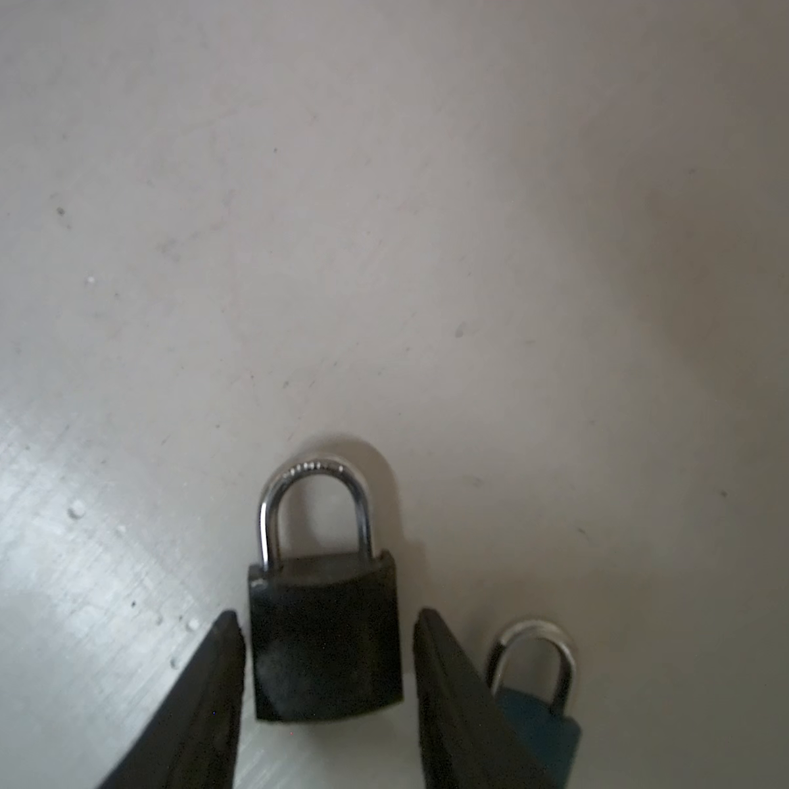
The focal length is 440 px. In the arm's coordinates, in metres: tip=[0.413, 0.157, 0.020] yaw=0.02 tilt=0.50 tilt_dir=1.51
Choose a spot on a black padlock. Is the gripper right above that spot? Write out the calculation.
Black padlock: at (322, 649)
Spot straight below the gripper: (325, 636)
Offset right in the image ≈ -0.001 m
Offset up in the image ≈ -0.001 m
Image right, in the arm's axes = (cos(yaw), sin(yaw)) = (cos(0.02), sin(0.02)) = (1.000, 0.020)
Image up, in the arm's axes = (-sin(yaw), cos(yaw)) = (-0.020, 1.000)
Move = offset right · image right + offset up · image up = -0.001 · (1.000, 0.020) + (-0.001) · (-0.020, 1.000) = (-0.001, -0.001) m
Target = tip + move = (0.413, 0.157) + (-0.001, -0.001) = (0.412, 0.156) m
Distance to move = √((-0.001)² + (-0.001)²) = 0.001 m
Lined up (within 0.02 m)? 0.001 < 0.02, so yes
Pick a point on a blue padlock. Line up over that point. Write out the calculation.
Blue padlock: at (534, 711)
Spot straight below the gripper: (325, 636)
Offset right in the image ≈ 0.045 m
Offset up in the image ≈ -0.017 m
Image right, in the arm's axes = (cos(yaw), sin(yaw)) = (cos(0.02), sin(0.02)) = (1.000, 0.020)
Image up, in the arm's axes = (-sin(yaw), cos(yaw)) = (-0.020, 1.000)
Move = offset right · image right + offset up · image up = 0.045 · (1.000, 0.020) + (-0.017) · (-0.020, 1.000) = (0.045, -0.016) m
Target = tip + move = (0.413, 0.157) + (0.045, -0.016) = (0.458, 0.141) m
Distance to move = √(0.045² + (-0.016)²) = 0.048 m
Lined up to begin with (within 0.02 m)? 0.048 ≥ 0.02, so no
